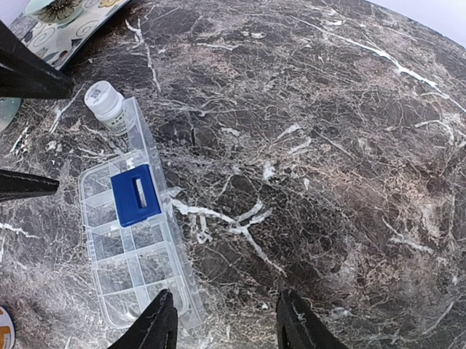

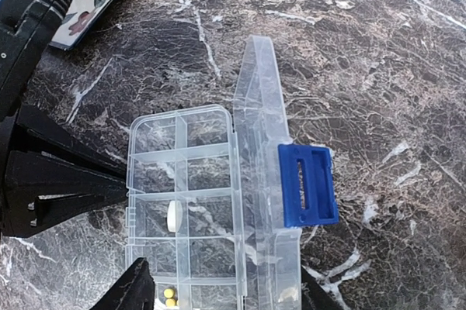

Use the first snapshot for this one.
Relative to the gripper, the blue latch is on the left.
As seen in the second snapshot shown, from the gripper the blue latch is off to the right.
